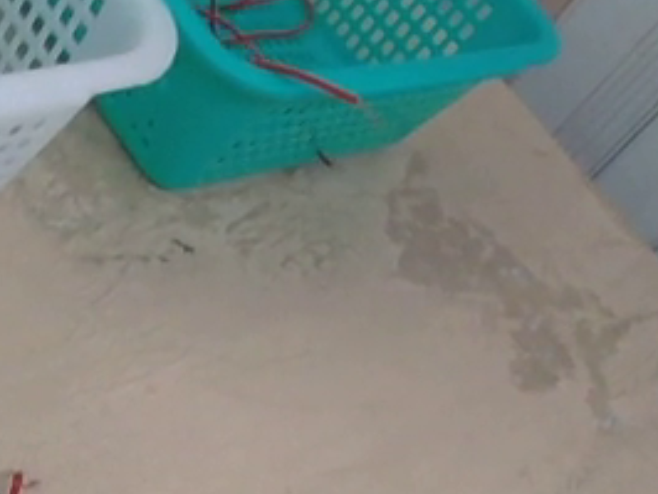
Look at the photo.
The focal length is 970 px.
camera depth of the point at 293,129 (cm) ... 47.4
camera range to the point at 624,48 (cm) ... 76.7
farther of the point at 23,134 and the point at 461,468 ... point at 461,468
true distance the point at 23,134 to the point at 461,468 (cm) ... 25.4
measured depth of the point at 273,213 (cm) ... 51.6
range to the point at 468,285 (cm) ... 56.5
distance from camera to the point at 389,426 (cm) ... 45.8
